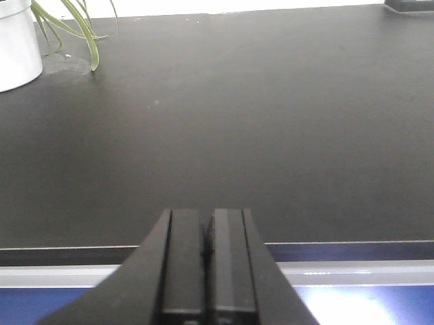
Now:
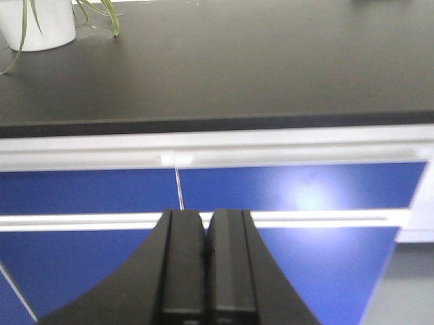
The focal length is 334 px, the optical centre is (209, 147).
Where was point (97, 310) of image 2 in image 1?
on the gripper
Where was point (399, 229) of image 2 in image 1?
out of view
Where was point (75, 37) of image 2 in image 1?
[41, 72]
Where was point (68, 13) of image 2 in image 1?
[28, 42]
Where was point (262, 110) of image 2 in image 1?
[313, 224]
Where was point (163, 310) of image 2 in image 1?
on the gripper
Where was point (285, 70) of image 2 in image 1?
[331, 136]
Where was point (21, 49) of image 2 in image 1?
out of view
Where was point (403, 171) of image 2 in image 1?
out of view
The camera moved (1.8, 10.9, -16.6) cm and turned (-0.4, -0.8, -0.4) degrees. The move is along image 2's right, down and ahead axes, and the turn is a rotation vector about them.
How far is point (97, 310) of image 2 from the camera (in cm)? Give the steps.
Same point in image 1: it moves with the camera, so can't triangulate
Depth by eye ≈ 6.3 cm
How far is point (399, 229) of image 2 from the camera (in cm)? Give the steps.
Same point in image 1: out of view, so can't triangulate
Depth by eye ≈ 57.3 cm
